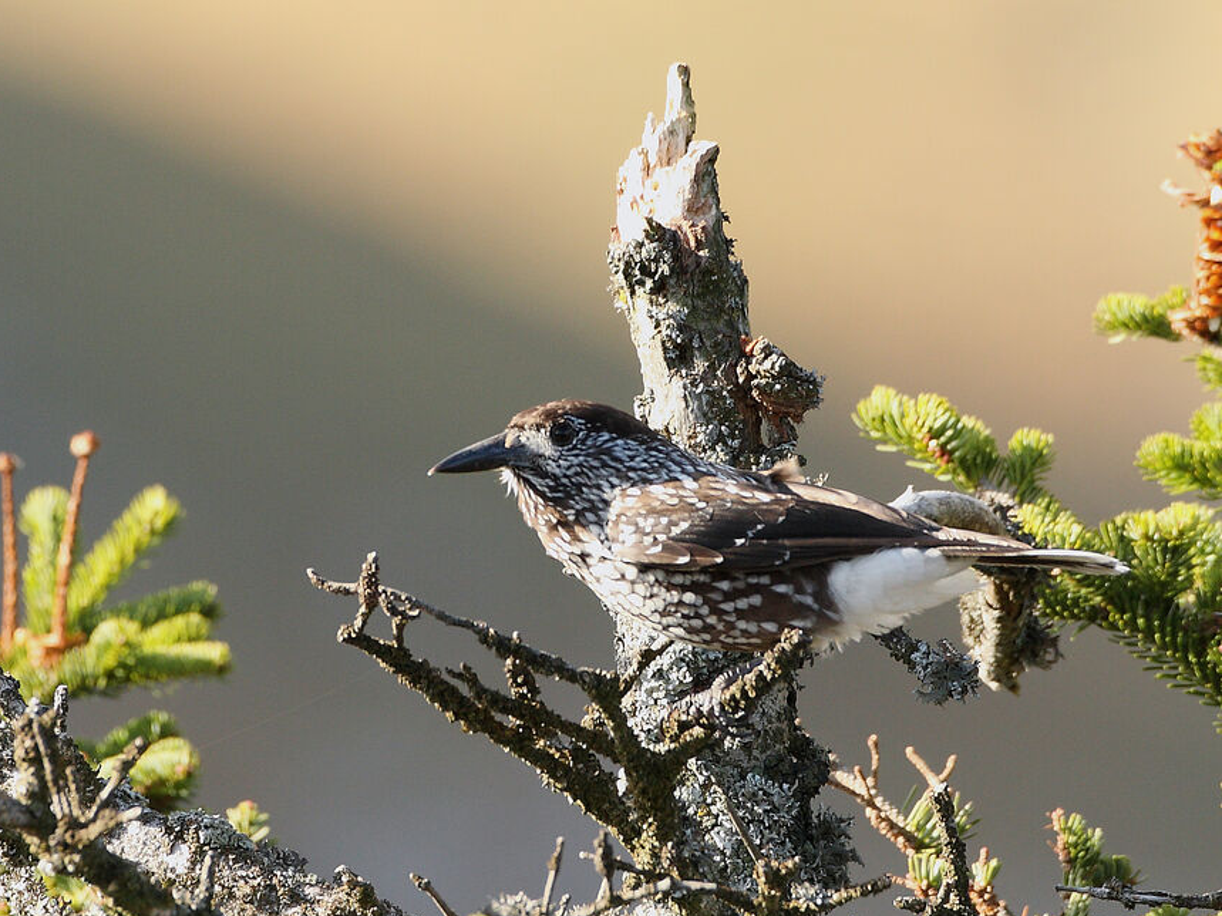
Looking through the camera, the surface at (842, 598) is about 94.9cm away.
The distance between the lens and the bird @ (731, 535) is 93.7cm.
Relative to the camera, the surface at (1135, 622) sits at a depth of 93.4cm.
Measured point to point, the bird @ (731, 535) and the surface at (1135, 622) are 21.0cm apart.
The range from the camera to the surface at (1217, 421) is 95.9cm.
From the lens, the surface at (1188, 563) is about 92.1cm away.
